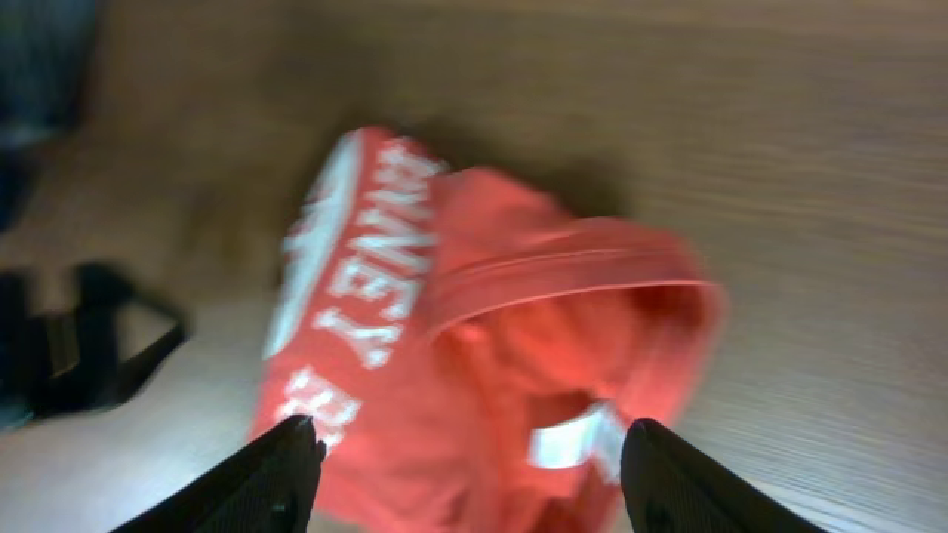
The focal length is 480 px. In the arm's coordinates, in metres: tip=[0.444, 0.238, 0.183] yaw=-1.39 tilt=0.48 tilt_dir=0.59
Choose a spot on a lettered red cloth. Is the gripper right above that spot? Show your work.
Lettered red cloth: pixel (492, 326)
Going straight down, the gripper lands at: (530, 340)
Gap right in the image: about -0.017 m
Gap up in the image: about 0.007 m
Image right, in the arm's axes = (cos(yaw), sin(yaw)) = (cos(-1.39), sin(-1.39)) = (0.180, -0.984)
Image up, in the arm's axes = (-sin(yaw), cos(yaw)) = (0.984, 0.180)
Move = gap right * image right + gap up * image up = -0.017 * (0.180, -0.984) + 0.007 * (0.984, 0.180) = (0.004, 0.018) m
Target = tip + move = (0.444, 0.238) + (0.004, 0.018) = (0.448, 0.256) m
Distance to move = sqrt(0.004^2 + 0.018^2) = 0.018 m
Lined up (within 0.02 m)? 0.018 < 0.02, so yes
